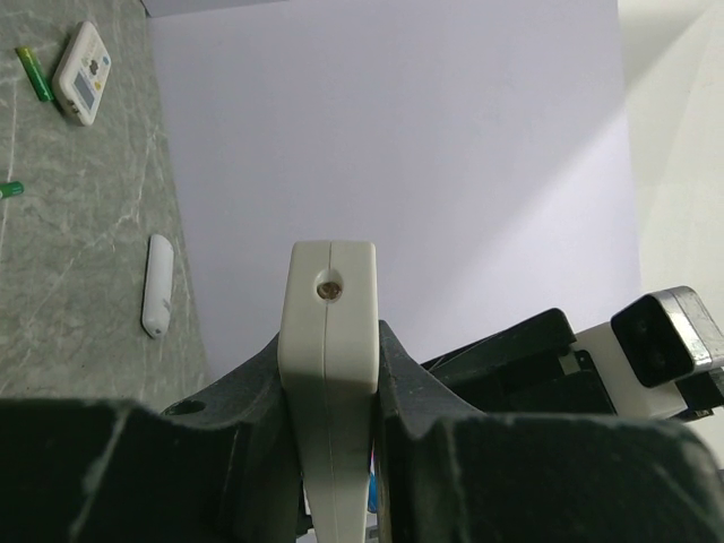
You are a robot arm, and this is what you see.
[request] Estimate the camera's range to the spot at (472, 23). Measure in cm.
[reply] 82.7 centimeters.
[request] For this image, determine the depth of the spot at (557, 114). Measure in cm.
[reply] 84.4 centimeters.
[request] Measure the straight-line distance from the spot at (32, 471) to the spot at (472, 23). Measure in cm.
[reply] 96.2 centimeters.
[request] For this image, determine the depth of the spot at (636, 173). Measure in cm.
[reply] 89.5 centimeters.
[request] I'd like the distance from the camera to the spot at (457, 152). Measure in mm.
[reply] 825 millimeters.
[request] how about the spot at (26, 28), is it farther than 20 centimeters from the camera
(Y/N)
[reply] Y.
